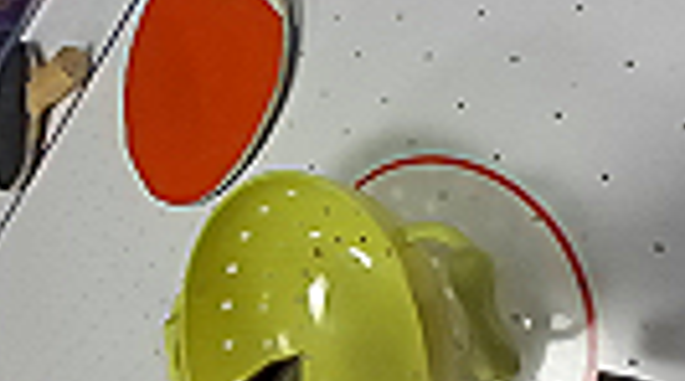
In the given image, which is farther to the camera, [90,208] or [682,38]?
[90,208]

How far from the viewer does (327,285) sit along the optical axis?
0.20 m

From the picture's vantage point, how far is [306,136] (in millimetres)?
234

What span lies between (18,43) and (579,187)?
56.1 cm

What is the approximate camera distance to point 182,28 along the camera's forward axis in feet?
0.97

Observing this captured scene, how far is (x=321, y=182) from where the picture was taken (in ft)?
0.51

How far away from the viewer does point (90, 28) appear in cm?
40.8

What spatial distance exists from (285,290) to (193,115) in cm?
13.2

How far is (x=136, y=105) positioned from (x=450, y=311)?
285 millimetres

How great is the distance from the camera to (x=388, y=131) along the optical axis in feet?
0.66

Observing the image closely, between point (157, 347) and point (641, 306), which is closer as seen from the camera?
point (641, 306)

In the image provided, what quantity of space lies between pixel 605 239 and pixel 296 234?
120 millimetres

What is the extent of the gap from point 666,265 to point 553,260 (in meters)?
0.03

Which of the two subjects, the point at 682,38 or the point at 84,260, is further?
the point at 84,260

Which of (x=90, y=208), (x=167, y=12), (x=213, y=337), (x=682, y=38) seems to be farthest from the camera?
(x=90, y=208)

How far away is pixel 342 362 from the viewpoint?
19.9cm

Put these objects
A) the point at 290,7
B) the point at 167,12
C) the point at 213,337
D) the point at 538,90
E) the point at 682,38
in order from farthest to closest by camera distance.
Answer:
the point at 167,12 > the point at 290,7 > the point at 213,337 > the point at 538,90 > the point at 682,38

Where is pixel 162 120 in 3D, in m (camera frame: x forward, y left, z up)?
(0.310, 0.116, 0.045)

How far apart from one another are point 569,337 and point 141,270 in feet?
0.94

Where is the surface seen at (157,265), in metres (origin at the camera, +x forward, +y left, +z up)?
(0.326, 0.124, -0.050)

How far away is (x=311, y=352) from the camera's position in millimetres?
208

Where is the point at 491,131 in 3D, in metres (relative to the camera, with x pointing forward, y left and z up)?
(0.168, -0.055, 0.022)

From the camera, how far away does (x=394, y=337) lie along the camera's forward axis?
0.18 m
